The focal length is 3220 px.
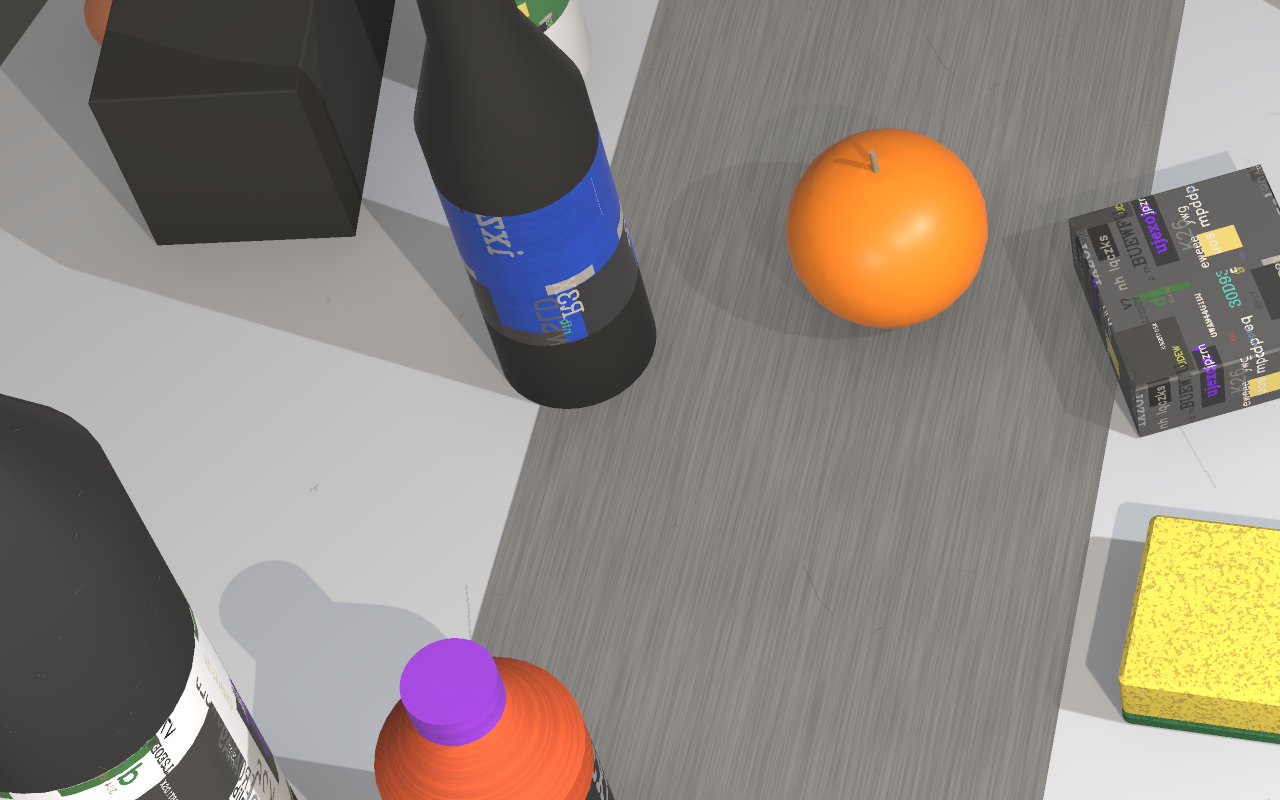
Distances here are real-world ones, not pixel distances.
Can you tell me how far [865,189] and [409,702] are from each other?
0.283 metres

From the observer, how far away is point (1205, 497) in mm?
1118

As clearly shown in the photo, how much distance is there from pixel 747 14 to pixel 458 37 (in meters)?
0.264

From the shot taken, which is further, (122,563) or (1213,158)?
(1213,158)

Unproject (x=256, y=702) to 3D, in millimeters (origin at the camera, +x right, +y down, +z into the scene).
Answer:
(-136, 107, 1139)

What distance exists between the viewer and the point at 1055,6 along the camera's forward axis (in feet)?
4.130

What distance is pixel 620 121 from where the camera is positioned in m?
1.265

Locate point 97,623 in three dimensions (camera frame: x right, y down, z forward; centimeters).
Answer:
(-15.3, 6.3, 90.6)

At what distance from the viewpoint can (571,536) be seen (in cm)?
115.6

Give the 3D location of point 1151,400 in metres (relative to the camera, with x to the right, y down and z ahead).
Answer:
(0.178, 0.000, 1.119)

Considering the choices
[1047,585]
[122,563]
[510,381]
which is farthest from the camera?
[510,381]

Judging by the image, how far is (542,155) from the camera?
107.7cm

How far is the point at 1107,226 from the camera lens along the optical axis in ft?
3.789

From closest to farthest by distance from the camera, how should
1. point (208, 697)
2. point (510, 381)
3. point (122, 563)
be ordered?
point (122, 563)
point (208, 697)
point (510, 381)

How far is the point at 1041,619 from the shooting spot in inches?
43.35

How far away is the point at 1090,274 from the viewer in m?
1.145

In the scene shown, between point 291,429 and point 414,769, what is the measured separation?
10.12 inches

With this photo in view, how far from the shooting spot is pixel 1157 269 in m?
1.140

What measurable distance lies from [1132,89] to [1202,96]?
2.7cm

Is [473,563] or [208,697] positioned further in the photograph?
[473,563]

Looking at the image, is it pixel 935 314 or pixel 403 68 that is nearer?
pixel 935 314

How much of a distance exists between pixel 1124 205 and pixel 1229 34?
0.381 ft

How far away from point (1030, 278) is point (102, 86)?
35.3 centimetres
